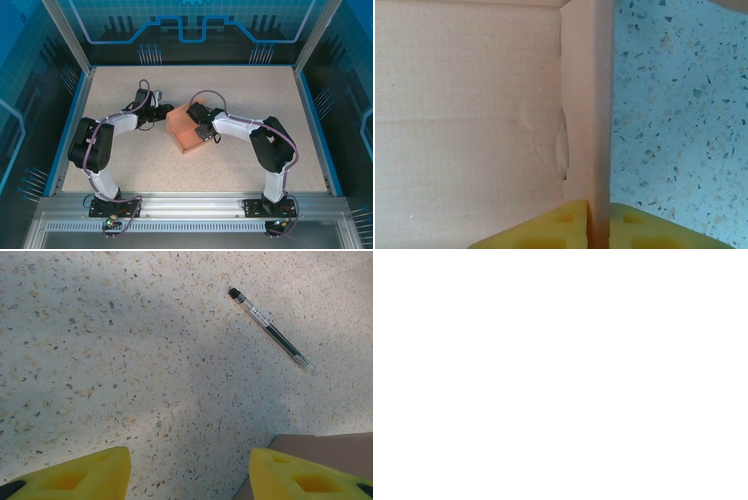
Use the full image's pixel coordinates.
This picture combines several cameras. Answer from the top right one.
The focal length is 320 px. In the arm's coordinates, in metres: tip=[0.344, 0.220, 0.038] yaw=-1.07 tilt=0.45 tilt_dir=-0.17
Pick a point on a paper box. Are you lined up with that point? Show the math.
Paper box: at (596, 106)
Spot straight below the gripper: (576, 185)
Offset right in the picture ≈ -0.004 m
Offset up in the picture ≈ 0.035 m
Picture right, in the arm's axes = (cos(yaw), sin(yaw)) = (cos(-1.07), sin(-1.07)) = (0.480, -0.877)
Picture up, in the arm's axes = (-sin(yaw), cos(yaw)) = (0.877, 0.480)
Move = offset right * picture right + offset up * picture up = -0.004 * (0.480, -0.877) + 0.035 * (0.877, 0.480) = (0.029, 0.020) m
Target = tip + move = (0.344, 0.220) + (0.029, 0.020) = (0.373, 0.240) m
Length of the move = sqrt(0.029^2 + 0.020^2) = 0.035 m
Lined up (within 0.02 m)? 0.035 >= 0.02, so no
